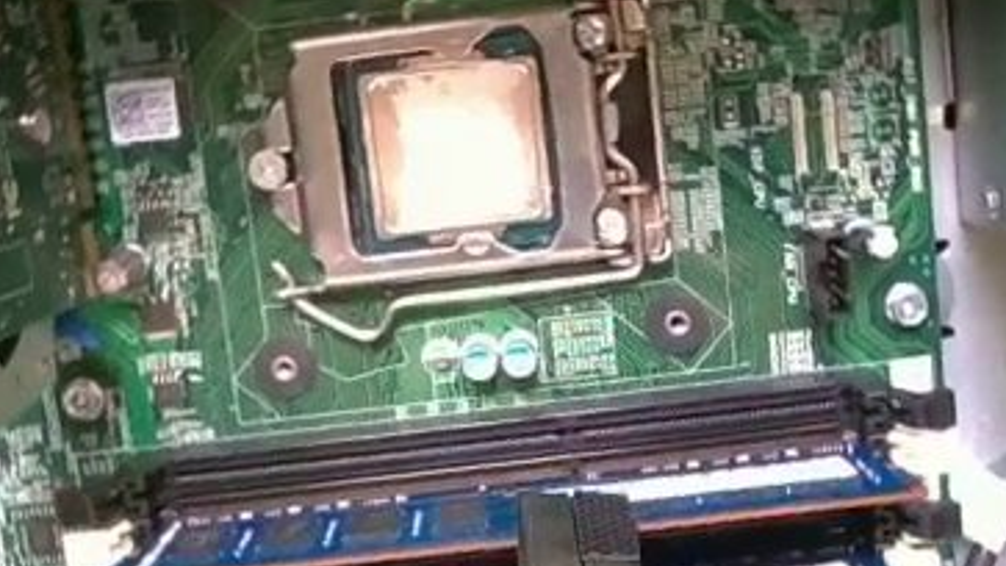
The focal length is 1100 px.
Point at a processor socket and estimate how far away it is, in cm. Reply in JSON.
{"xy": [469, 148], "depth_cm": 19.9}
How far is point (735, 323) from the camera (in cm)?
20.8
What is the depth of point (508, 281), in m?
0.205
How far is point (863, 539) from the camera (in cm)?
19.5
